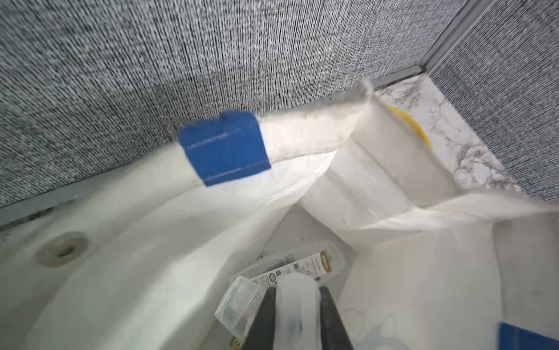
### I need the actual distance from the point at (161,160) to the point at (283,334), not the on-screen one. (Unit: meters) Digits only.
0.084

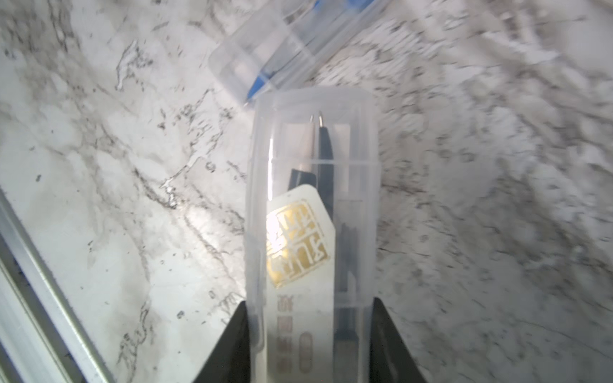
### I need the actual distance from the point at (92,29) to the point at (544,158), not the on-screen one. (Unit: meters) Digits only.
0.290

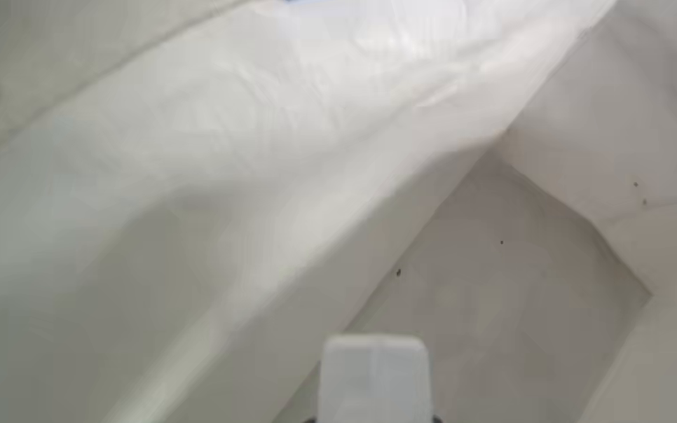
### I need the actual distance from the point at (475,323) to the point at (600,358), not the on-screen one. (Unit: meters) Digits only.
0.068

